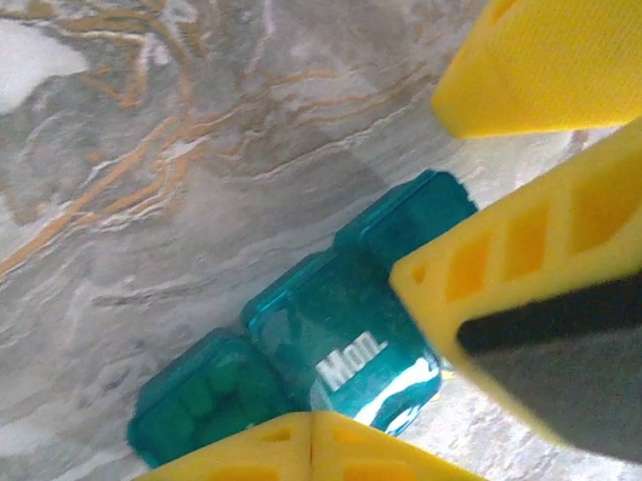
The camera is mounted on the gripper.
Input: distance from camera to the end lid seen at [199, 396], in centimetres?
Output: I'd estimate 8.6 centimetres.
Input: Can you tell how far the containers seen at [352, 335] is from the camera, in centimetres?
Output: The depth is 9.4 centimetres.
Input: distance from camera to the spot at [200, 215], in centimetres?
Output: Roughly 11.1 centimetres from the viewpoint.
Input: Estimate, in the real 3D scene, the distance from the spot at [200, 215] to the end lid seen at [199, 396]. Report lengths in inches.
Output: I get 1.7 inches.
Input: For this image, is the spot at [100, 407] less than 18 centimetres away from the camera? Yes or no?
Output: Yes.
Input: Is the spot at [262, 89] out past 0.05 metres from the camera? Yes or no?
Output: Yes.
